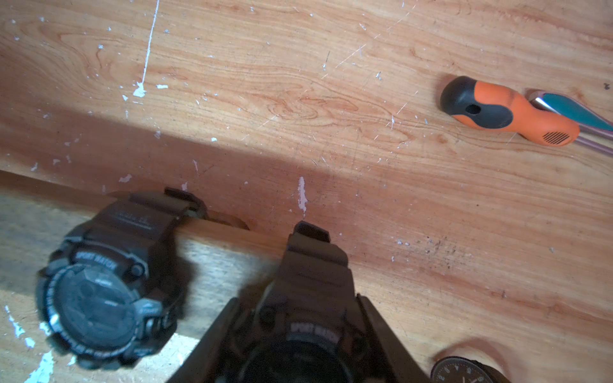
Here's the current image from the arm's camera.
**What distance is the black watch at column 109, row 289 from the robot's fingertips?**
7.7 cm.

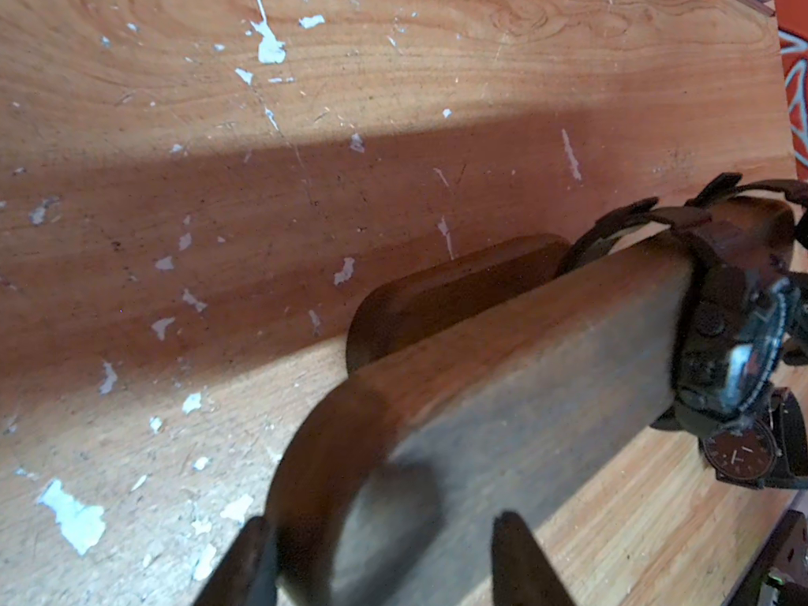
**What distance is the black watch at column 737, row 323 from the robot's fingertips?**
12.1 cm.

